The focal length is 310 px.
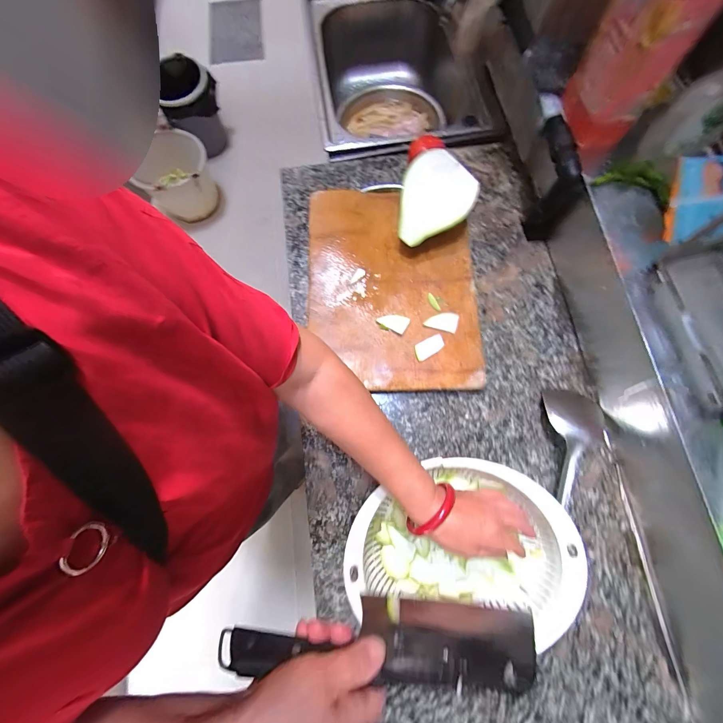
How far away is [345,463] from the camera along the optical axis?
0.507 m

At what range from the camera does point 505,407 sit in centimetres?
52.3

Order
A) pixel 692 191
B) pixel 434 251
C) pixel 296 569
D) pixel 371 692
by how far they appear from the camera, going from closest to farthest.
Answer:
pixel 371 692
pixel 692 191
pixel 434 251
pixel 296 569

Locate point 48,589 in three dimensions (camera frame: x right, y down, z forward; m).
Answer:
(-0.160, 0.116, 0.159)

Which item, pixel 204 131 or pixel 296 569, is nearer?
pixel 296 569

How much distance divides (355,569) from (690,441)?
1.453ft

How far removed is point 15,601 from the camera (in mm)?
148

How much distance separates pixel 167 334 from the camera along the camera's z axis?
195 mm

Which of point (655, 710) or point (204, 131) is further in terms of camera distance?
point (204, 131)

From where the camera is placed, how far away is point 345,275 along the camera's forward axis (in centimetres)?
56.7

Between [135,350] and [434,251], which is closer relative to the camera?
[135,350]

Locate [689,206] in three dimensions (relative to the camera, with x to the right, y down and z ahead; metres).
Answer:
(0.414, -0.196, 0.395)

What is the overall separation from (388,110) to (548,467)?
3.087 feet

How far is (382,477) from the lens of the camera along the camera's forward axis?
349mm

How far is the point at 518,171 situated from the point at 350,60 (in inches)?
29.76

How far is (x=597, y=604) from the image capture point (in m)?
0.449

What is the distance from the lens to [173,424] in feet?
0.675

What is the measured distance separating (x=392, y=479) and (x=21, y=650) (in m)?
0.281

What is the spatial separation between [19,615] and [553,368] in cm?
63.6

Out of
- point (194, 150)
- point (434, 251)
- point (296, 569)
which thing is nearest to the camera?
point (434, 251)

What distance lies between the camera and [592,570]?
1.510ft

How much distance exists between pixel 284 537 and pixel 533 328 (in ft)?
3.101

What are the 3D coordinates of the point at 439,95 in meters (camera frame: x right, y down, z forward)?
(0.236, -0.799, 0.939)
